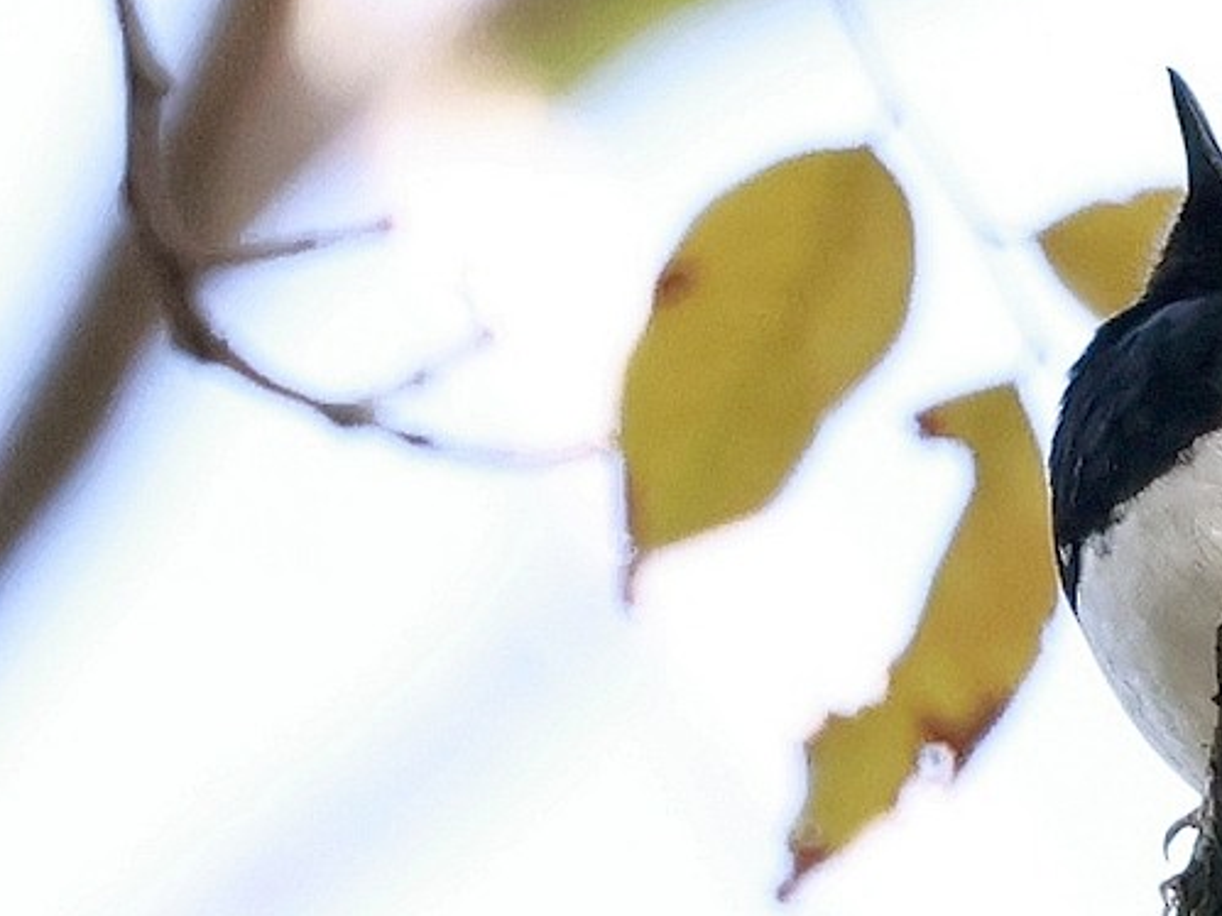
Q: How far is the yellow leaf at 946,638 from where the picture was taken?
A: 481 mm
